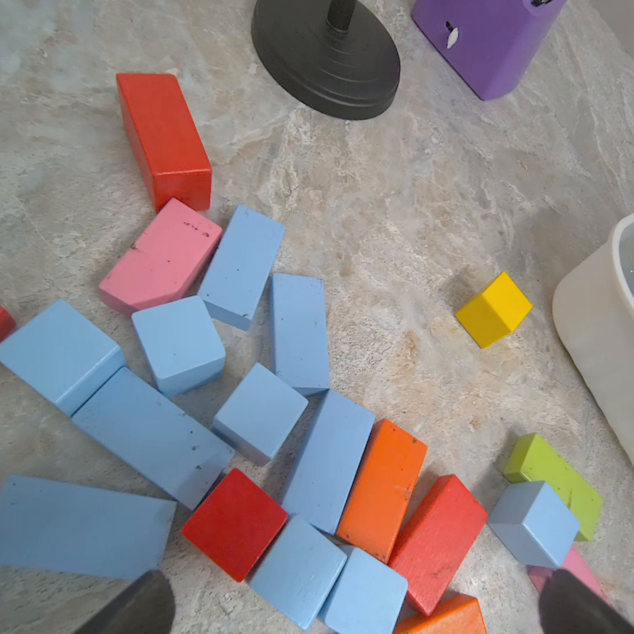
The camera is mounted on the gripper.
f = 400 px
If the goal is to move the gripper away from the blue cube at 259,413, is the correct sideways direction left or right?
right
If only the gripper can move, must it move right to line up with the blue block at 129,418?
No.
